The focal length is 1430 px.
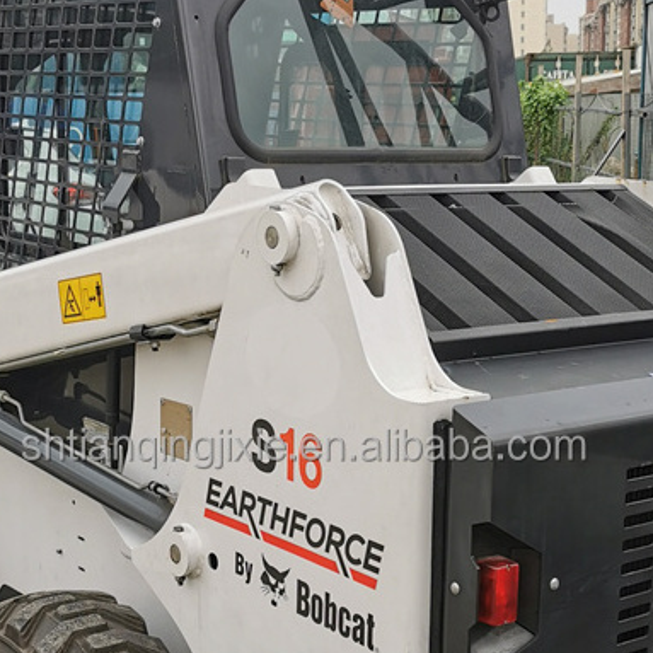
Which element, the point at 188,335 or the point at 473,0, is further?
the point at 473,0

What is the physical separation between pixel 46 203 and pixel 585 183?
1.42 m

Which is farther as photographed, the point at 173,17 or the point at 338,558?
the point at 173,17

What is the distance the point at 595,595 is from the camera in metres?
2.46

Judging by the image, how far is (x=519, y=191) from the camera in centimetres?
349

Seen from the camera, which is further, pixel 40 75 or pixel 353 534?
pixel 40 75

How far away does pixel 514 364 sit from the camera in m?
2.81

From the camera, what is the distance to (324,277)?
2.55 m

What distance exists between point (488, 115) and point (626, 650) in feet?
6.12

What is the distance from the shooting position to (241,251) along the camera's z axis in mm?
2739

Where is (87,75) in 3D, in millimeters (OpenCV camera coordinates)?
(-609, -636, 3697)

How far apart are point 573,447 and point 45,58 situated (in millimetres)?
2120

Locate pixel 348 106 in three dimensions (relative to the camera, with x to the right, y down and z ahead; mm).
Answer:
(54, -545, 3618)

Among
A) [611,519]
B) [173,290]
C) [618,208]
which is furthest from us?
[618,208]

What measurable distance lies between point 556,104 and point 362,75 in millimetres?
18686

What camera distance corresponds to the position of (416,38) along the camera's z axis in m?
3.85

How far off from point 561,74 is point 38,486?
30432 millimetres

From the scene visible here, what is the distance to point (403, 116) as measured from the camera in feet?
12.4

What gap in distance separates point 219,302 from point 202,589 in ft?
1.92

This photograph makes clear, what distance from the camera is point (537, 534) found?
237 centimetres

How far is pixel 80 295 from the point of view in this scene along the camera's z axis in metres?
3.28

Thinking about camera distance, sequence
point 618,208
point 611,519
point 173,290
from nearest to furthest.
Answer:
1. point 611,519
2. point 173,290
3. point 618,208

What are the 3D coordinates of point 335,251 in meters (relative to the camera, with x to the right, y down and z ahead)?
(0.01, -0.13, 2.54)
